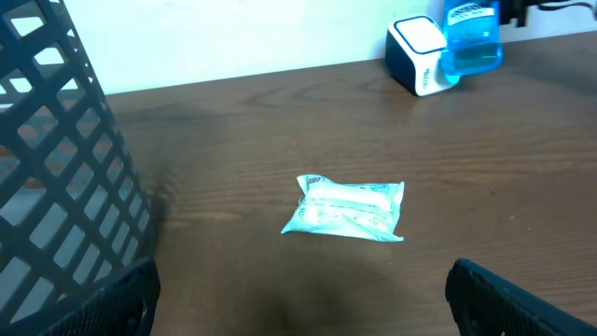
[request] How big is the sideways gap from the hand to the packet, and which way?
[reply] 5.0 cm to the right
